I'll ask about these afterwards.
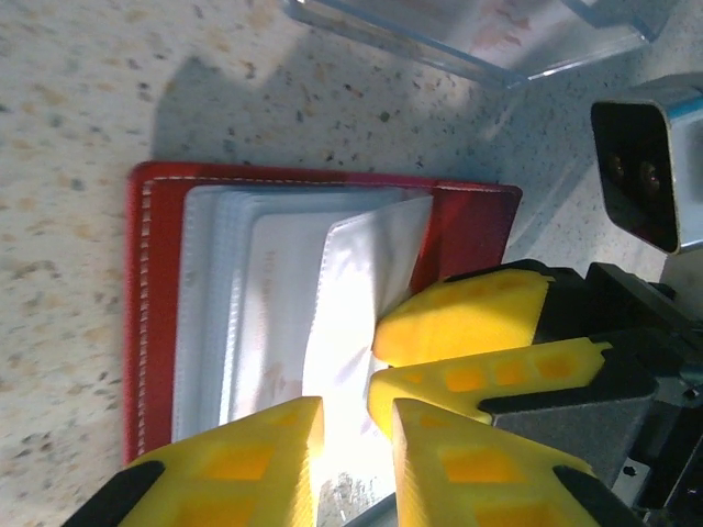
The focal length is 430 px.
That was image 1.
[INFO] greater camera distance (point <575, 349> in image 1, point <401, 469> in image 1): Point <575, 349> in image 1.
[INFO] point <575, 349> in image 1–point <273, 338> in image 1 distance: 0.08m.
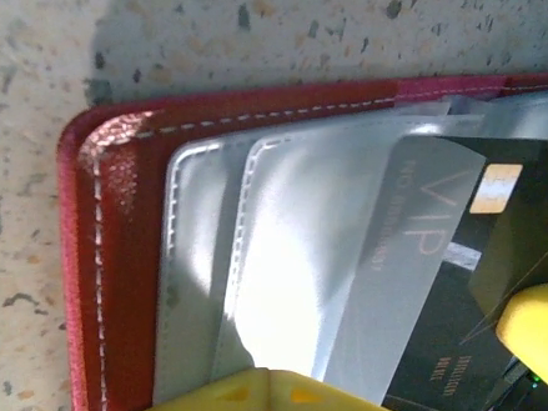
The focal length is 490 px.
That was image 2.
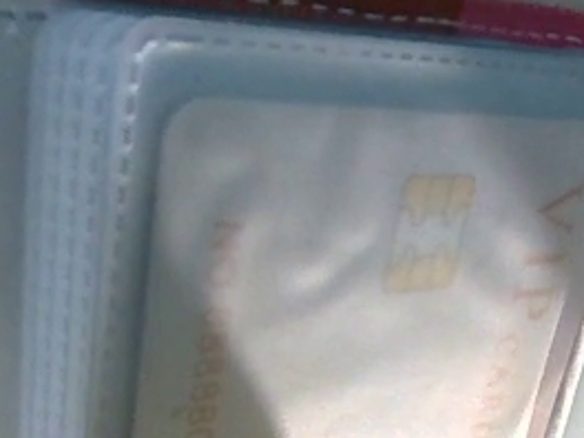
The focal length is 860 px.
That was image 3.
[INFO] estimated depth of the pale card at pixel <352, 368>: 0.08m.
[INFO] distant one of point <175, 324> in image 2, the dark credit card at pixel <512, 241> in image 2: The dark credit card at pixel <512, 241> in image 2.
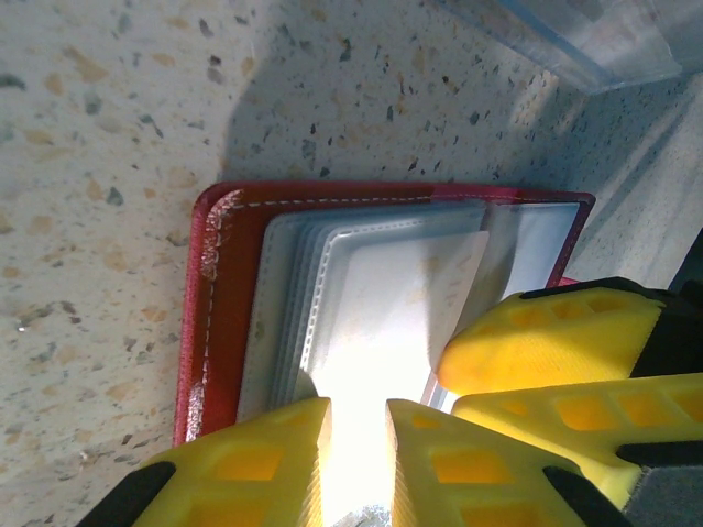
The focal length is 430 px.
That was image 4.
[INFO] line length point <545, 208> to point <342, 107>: 0.09m.
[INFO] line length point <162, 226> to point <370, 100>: 0.04m.
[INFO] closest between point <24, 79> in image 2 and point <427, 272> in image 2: Point <24, 79> in image 2.
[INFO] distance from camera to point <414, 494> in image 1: 0.06m.
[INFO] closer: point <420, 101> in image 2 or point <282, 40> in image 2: Point <282, 40> in image 2.
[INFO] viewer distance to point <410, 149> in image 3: 0.07m.
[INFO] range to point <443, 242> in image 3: 0.08m.
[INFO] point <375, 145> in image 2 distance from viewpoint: 0.09m.
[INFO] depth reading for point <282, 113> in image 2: 0.07m.
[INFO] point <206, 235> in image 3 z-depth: 0.07m.
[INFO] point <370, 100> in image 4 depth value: 0.08m.
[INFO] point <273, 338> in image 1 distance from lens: 0.12m.
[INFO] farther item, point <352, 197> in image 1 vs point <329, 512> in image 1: Point <329, 512> in image 1.
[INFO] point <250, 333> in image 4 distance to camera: 0.08m.
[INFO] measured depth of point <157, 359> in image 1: 0.10m.
